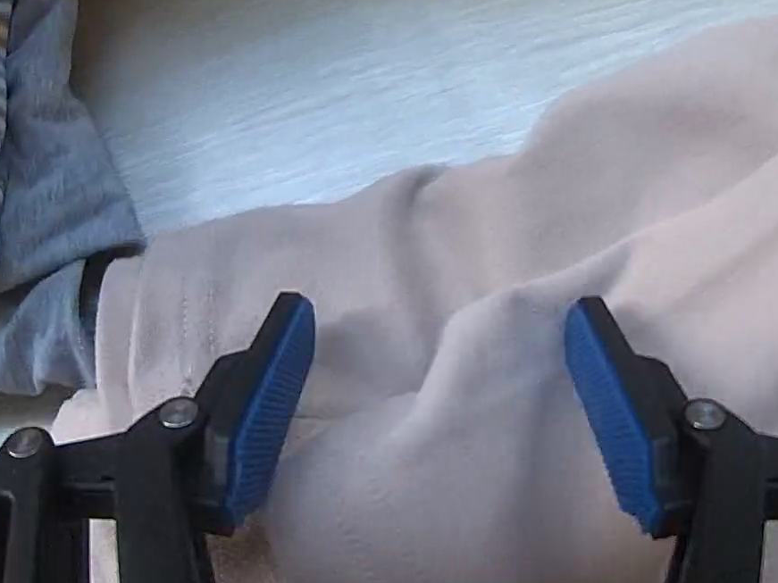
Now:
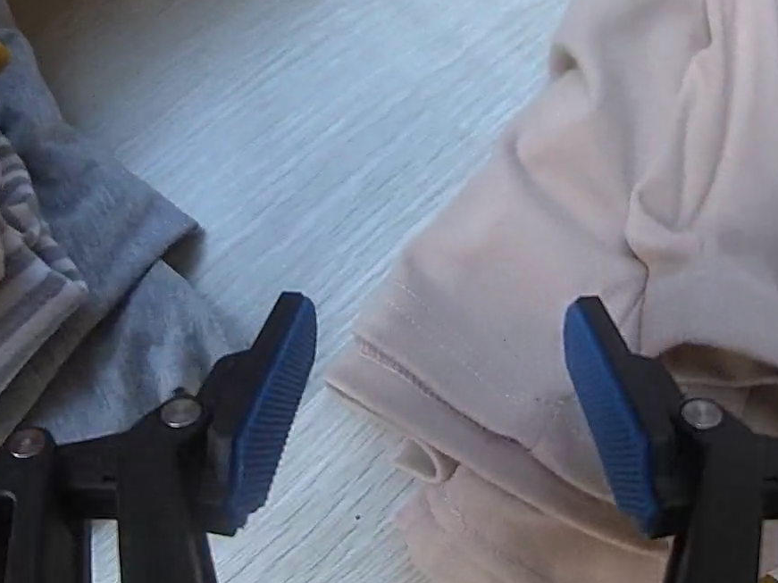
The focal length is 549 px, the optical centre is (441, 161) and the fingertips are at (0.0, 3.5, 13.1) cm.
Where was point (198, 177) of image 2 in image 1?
[165, 196]
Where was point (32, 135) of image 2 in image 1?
[23, 105]
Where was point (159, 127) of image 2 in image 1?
[155, 132]
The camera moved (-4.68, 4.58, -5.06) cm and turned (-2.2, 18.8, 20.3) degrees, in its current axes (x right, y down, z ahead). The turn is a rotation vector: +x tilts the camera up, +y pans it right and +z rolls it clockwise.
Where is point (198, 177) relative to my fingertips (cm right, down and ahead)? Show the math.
Match in image 1: (165, 196)
Lens distortion: significant, but it mostly cancels in the depth
With the camera's turn undone = (165, 196) rotated by (2.2, -18.8, -20.3) degrees = (-73, 336)
Shift in x = -73 − 198 = -271 px
Pixels from centre = -73 − 441 = -514 px
Depth = (focal length × move right − pixels from centre × move ahead) ÷ shift = (549 × (-4.68) − (-514) × (-5.06)) ÷ (-271) = (-2569.32 − 2600.84) ÷ (-271) = -5170.16 ÷ (-271) = 19.1 cm
Right of the camera ≈ -9.1 cm
Down from the camera ≈ 0.6 cm
From the fingertips = (right, down, depth) − fingertips = (-9.1, 0.6, 19.1) − (0.0, 3.5, 13.1) = (-9.1, -2.9, 6.0) cm
Between the fingers? no
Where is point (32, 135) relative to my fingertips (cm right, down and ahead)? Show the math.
Match in image 1: (23, 105)
Lens distortion: too large to triangulate
Depth ≈ 16.7 cm
Right of the camera ≈ -15.7 cm
Down from the camera ≈ -1.0 cm
From the fingertips = (right, down, depth) − fingertips = (-15.7, -1.0, 16.7) − (0.0, 3.5, 13.1) = (-15.7, -4.5, 3.6) cm
Between the fingers? no
